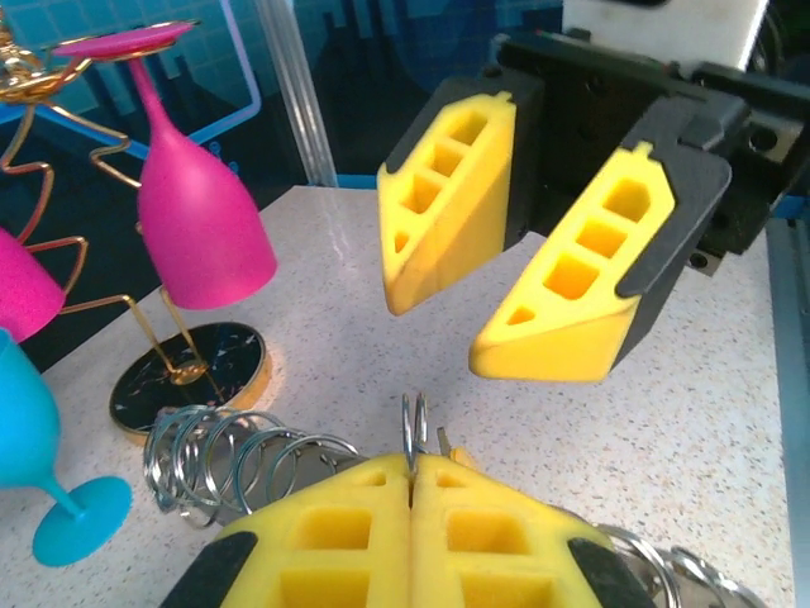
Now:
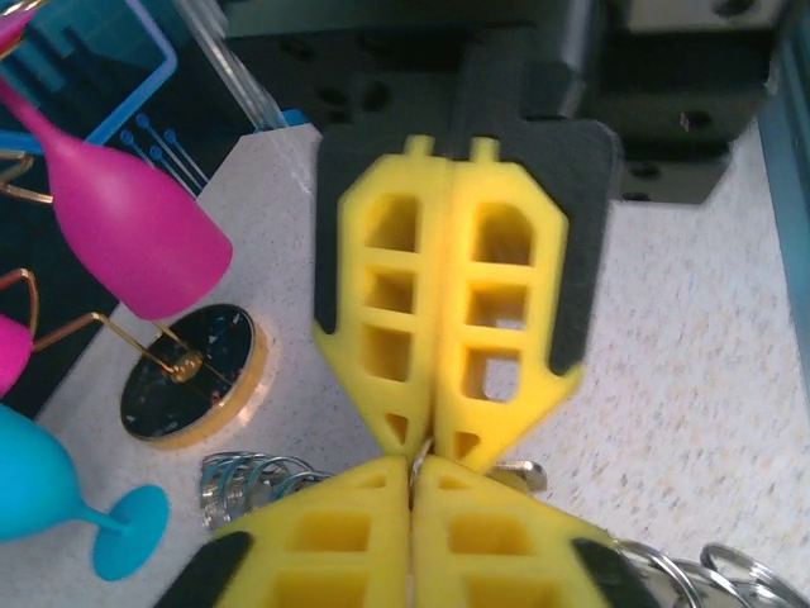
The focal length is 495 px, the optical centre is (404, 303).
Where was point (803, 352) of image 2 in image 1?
[791, 495]
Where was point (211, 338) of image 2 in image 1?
[221, 352]
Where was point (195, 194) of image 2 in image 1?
hidden
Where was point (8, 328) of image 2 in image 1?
[45, 285]
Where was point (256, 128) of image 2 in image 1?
[309, 182]
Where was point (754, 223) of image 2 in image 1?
[758, 366]
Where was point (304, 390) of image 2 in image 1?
[297, 422]
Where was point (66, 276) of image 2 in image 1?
[100, 262]
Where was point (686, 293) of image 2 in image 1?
[685, 414]
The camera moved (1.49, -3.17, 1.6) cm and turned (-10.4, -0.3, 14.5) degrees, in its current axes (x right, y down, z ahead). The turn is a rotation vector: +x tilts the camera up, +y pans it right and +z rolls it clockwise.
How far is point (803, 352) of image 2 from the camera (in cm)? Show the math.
In image 1: (791, 495)
Lens distortion: small
Corrected for the turn = (791, 495) rotated by (10.4, 0.3, -14.5) degrees = (805, 301)
Disparity in y = 301 − 352 = -51 px
Pixels from centre = 301 − 303 = -2 px
Depth = (focal length × move down − pixels from centre × move ahead) ÷ disparity = (495 × (-3.17) − (-2) × 1.6) ÷ (-51) = (-1569.15 − (-3.2)) ÷ (-51) = -1565.95 ÷ (-51) = 30.7 cm
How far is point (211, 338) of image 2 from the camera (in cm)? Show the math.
In image 1: (221, 352)
Lens distortion: small
Corrected for the turn = (221, 352) rotated by (10.4, 0.3, -14.5) degrees = (232, 306)
Disparity in y = 306 − 338 = -32 px
Pixels from centre = 306 − 303 = 3 px
Depth = (focal length × move down − pixels from centre × move ahead) ÷ disparity = (495 × (-3.17) − 3 × 1.6) ÷ (-32) = (-1569.15 − 4.8) ÷ (-32) = -1573.95 ÷ (-32) = 49.2 cm
